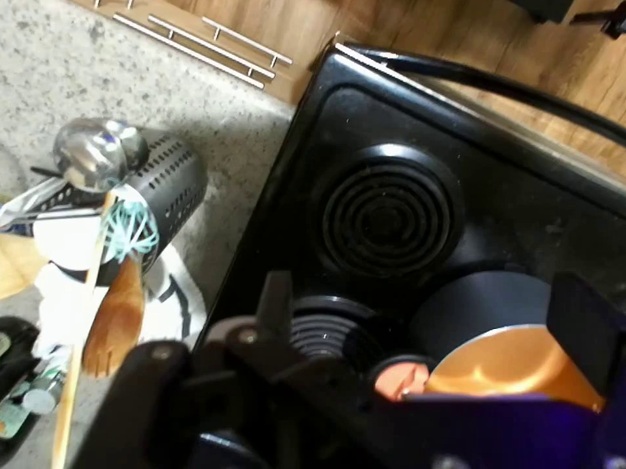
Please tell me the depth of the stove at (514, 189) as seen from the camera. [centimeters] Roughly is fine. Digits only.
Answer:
55
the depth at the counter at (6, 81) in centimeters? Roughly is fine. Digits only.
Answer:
58
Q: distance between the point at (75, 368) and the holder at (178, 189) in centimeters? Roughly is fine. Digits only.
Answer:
20
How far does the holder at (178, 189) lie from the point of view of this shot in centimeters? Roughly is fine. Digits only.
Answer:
51
